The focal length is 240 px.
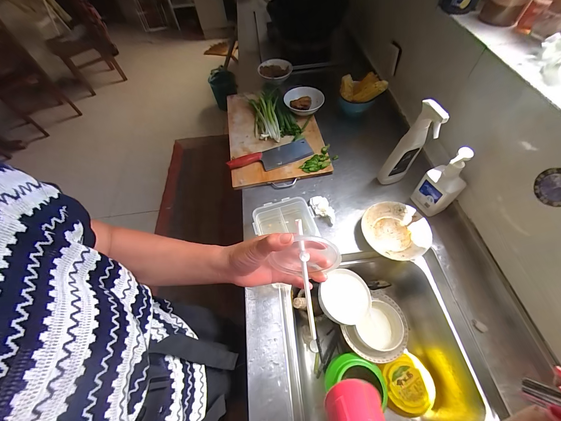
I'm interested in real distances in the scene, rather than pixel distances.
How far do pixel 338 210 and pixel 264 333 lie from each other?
38.6 cm

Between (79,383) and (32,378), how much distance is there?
34 mm

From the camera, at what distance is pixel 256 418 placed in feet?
1.540

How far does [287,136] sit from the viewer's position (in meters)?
0.853

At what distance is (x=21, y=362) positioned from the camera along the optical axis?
16.6 centimetres

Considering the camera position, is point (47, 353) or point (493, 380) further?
point (493, 380)

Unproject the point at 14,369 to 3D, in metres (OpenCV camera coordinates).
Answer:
(-0.182, 0.108, 0.162)

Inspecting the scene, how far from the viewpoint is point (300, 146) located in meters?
0.827

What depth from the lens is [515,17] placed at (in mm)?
558

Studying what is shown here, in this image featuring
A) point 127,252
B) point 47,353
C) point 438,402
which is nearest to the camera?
point 47,353

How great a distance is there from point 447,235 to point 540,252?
27.3 centimetres

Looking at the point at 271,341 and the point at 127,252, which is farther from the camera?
the point at 271,341

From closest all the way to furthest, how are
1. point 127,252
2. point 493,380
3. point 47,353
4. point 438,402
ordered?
point 47,353
point 127,252
point 493,380
point 438,402

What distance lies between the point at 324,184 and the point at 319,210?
109 millimetres

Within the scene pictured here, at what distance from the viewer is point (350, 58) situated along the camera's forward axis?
1.106 m

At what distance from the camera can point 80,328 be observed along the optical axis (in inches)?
8.13

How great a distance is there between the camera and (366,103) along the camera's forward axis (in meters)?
0.855

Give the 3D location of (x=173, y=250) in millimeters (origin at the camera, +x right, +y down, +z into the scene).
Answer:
(-163, 61, 359)

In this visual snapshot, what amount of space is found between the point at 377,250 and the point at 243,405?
1.068m

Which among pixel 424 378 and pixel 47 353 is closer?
pixel 47 353

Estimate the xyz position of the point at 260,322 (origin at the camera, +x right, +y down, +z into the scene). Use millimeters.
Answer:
(-46, 263, 558)

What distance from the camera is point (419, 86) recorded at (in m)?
0.847

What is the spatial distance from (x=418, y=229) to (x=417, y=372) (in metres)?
0.374
